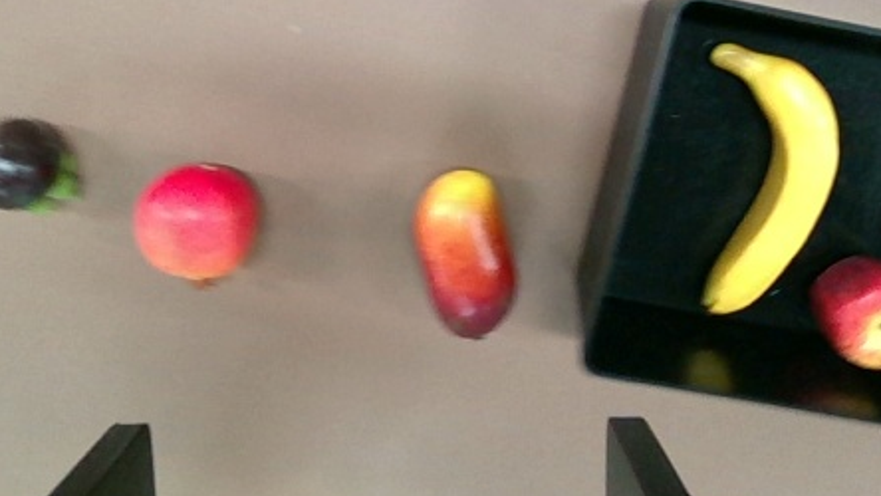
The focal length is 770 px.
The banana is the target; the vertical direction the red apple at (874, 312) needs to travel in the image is up.
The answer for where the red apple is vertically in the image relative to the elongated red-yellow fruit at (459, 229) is down.
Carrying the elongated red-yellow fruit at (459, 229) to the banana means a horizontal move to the right in the frame.
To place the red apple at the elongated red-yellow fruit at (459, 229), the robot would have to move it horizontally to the left in the image.
